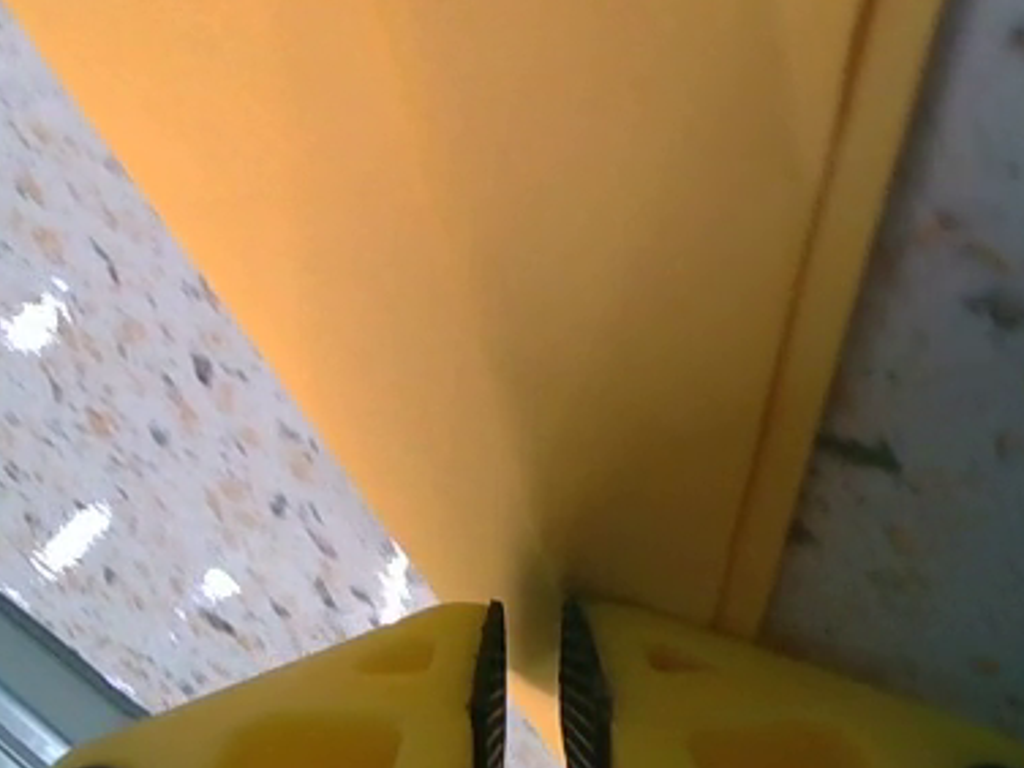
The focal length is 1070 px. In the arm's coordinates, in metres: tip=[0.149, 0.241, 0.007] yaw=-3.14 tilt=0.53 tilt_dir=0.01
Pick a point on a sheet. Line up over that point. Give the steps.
Sheet: pixel (469, 4)
Going straight down, the gripper lands at: (543, 650)
Offset right in the image ≈ -0.005 m
Offset up in the image ≈ 0.056 m
Image right, in the arm's axes = (cos(yaw), sin(yaw)) = (cos(-3.14), sin(-3.14)) = (-1.000, -0.002)
Image up, in the arm's axes = (-sin(yaw), cos(yaw)) = (0.002, -1.000)
Move = offset right · image right + offset up · image up = -0.005 · (-1.000, -0.002) + 0.056 · (0.002, -1.000) = (0.005, -0.056) m
New position = tip + move = (0.149, 0.241) + (0.005, -0.056) = (0.154, 0.185) m
Distance to move = √(0.005² + (-0.056)²) = 0.056 m
Already lined up (within 0.02 m)? 0.056 ≥ 0.02, so no
